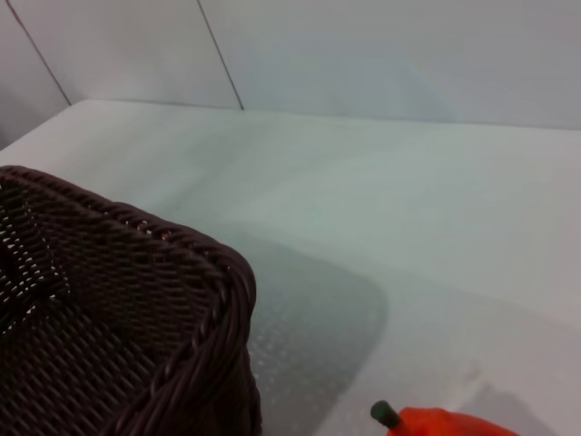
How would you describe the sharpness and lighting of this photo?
Slightly soft, with dim, even lighting
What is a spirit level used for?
A spirit level is used to check whether a surface is perfectly horizontal or vertical.
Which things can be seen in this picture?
There is a dark woven basket, a bright red-orange item with a green stem, a pale surface and light wall panels.
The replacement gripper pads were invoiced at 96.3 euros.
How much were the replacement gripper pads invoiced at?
The replacement gripper pads were invoiced at 96.3 euros.
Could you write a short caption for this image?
A dark wicker basket stands on a white surface near a red pepper-like object.
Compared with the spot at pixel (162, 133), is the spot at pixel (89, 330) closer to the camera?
Yes
